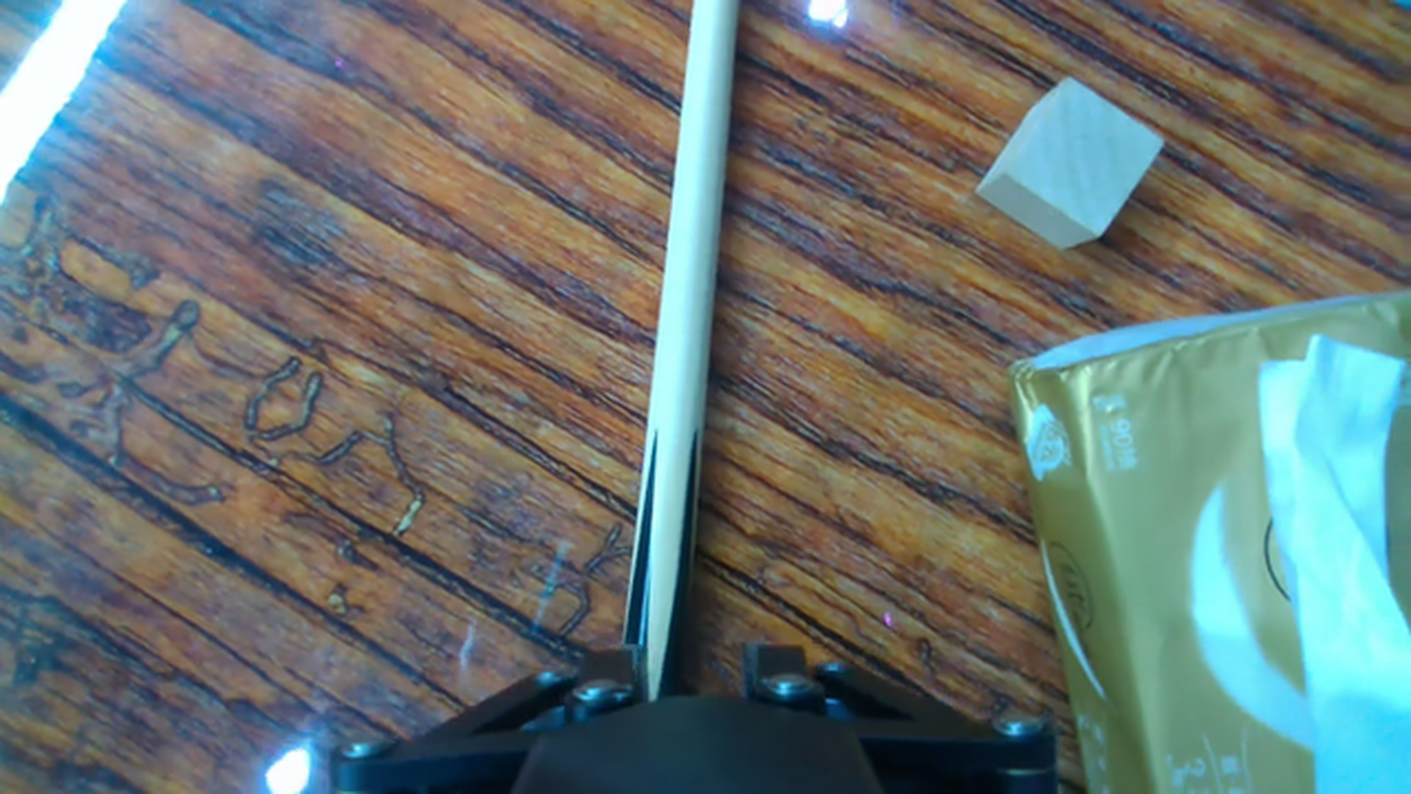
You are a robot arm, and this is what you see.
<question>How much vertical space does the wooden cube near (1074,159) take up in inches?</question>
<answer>1.2 inches</answer>
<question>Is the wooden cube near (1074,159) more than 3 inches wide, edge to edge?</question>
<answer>No</answer>
